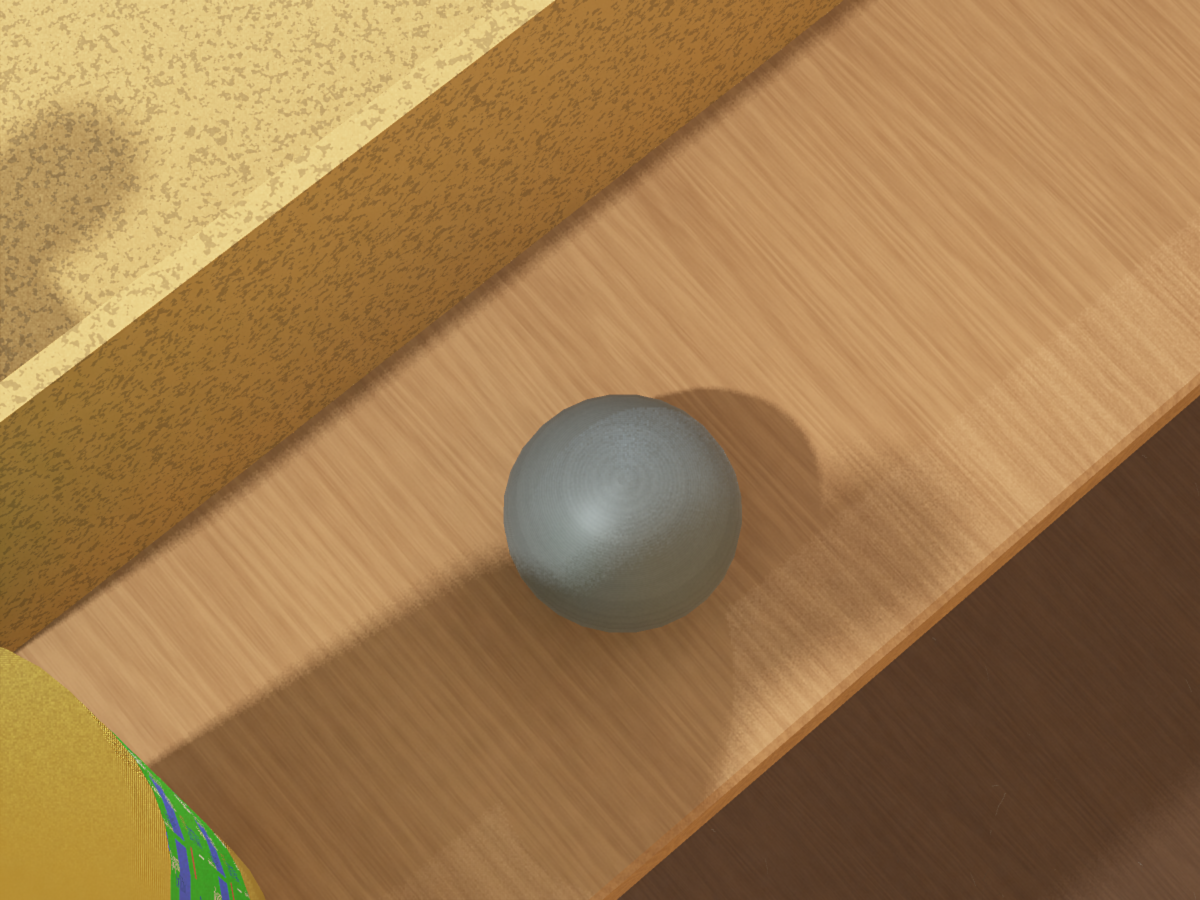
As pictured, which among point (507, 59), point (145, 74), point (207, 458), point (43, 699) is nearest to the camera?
point (43, 699)

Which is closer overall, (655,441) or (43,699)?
(43,699)

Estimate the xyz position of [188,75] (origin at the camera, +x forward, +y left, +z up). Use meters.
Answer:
(0.632, 0.108, 0.099)

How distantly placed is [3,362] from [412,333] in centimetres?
10.4

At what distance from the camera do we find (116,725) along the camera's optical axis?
1.914 feet

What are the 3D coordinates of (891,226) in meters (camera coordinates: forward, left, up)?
(0.623, -0.076, 0.058)

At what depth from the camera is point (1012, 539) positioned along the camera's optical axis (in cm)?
59.9

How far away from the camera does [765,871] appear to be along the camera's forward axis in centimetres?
120.6

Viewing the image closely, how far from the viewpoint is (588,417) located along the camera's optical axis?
21.85 inches

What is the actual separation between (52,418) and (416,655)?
128 millimetres

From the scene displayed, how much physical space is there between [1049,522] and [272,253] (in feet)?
0.740

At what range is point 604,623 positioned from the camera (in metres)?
0.558

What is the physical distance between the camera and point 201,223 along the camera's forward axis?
2.033 feet

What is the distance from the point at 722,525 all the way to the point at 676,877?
2.234ft

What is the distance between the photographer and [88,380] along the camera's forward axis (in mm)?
494

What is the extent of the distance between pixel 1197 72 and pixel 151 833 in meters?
0.367

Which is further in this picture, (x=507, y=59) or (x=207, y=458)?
(x=207, y=458)

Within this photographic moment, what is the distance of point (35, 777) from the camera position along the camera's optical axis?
370 millimetres

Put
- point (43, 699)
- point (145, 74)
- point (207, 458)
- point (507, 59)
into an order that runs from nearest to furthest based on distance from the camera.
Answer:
point (43, 699) < point (507, 59) < point (207, 458) < point (145, 74)

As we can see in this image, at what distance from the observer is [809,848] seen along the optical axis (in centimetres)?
121.0

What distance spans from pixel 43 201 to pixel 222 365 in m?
0.112

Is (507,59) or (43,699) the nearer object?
(43,699)

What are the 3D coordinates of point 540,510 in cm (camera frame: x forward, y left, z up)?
(54.9, 1.4, -1.4)
